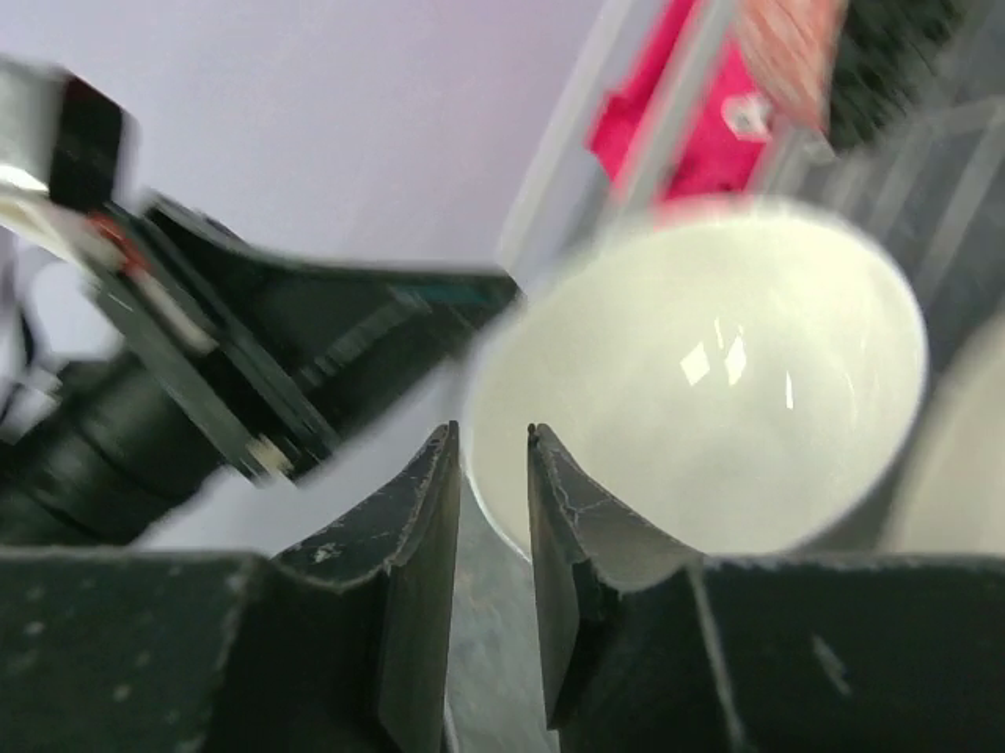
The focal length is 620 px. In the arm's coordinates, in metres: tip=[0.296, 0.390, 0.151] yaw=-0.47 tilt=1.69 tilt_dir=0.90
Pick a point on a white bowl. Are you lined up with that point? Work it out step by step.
White bowl: at (724, 361)
Spot straight below the gripper: (880, 608)
Error right in the image ≈ 0.023 m, ignoring height (the point only appears left of the landing spot because of the viewpoint)
Error up in the image ≈ 0.063 m
Image right, in the arm's axes = (cos(yaw), sin(yaw)) = (cos(-0.47), sin(-0.47)) = (0.892, -0.453)
Image up, in the arm's axes = (-sin(yaw), cos(yaw)) = (0.453, 0.892)
Move = error right × image right + error up × image up = 0.023 × (0.892, -0.453) + 0.063 × (0.453, 0.892) = (0.049, 0.046) m
Goal = tip + move = (0.296, 0.390) + (0.049, 0.046) = (0.345, 0.436) m
Length of the move = √(0.049² + 0.046²) = 0.067 m
Lined up (within 0.02 m)? 0.067 ≥ 0.02, so no
